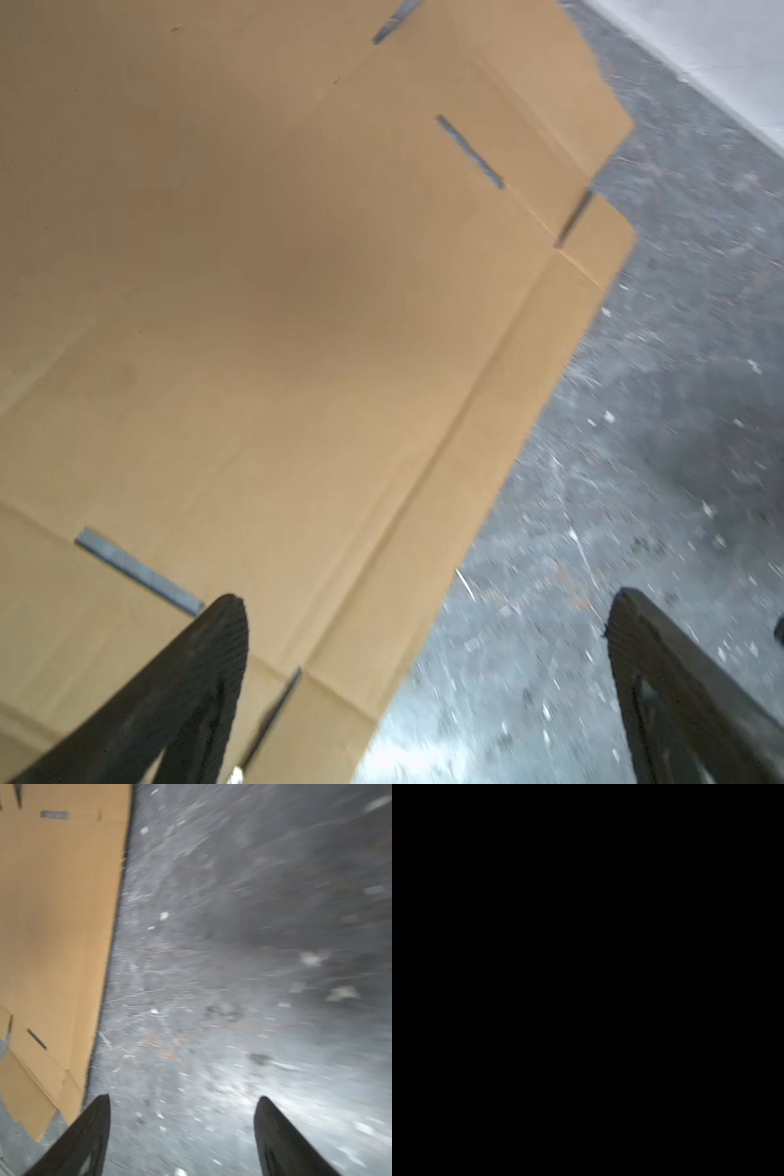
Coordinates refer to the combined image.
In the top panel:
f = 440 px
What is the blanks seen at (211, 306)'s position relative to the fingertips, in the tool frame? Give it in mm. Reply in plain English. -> For the tool tip to get to the blanks seen at (211, 306), move it 103 mm to the left, 19 mm up and 142 mm forward.
